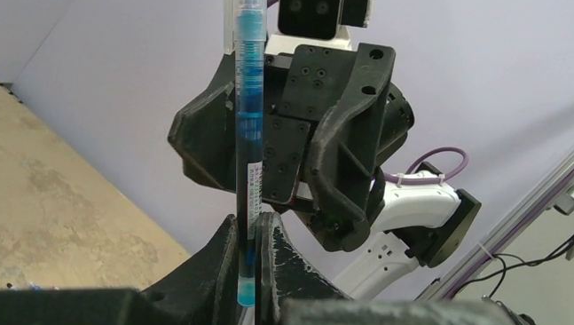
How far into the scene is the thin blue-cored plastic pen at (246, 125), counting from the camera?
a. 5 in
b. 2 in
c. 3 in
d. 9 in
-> a
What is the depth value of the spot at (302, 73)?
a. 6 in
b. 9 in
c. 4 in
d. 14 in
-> b
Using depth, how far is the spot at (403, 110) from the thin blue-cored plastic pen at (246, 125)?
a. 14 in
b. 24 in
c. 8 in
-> c
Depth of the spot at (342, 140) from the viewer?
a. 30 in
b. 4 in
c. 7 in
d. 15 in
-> c
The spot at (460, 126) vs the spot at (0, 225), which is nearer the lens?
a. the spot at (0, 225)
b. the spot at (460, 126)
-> a
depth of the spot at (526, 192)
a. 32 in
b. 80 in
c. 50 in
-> a
